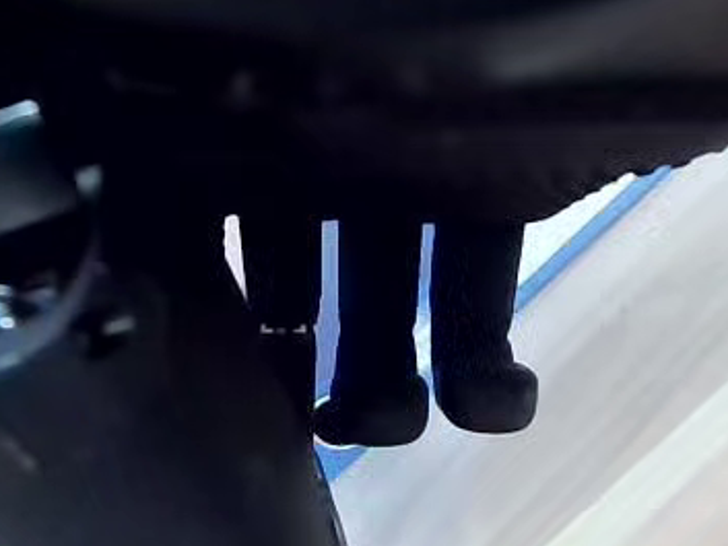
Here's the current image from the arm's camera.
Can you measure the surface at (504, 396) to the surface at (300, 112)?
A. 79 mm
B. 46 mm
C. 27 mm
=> A. 79 mm
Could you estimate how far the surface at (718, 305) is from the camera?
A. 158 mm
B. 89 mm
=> A. 158 mm
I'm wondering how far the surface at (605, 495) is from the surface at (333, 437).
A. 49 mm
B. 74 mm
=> B. 74 mm
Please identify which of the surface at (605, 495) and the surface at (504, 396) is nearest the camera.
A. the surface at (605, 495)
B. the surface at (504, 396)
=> B. the surface at (504, 396)
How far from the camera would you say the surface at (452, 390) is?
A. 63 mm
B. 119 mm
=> B. 119 mm
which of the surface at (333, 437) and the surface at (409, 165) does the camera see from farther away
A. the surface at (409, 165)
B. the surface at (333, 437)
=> B. the surface at (333, 437)
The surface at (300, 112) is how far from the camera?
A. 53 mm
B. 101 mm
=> A. 53 mm
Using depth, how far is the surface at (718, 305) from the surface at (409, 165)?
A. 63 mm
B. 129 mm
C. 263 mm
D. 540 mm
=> B. 129 mm
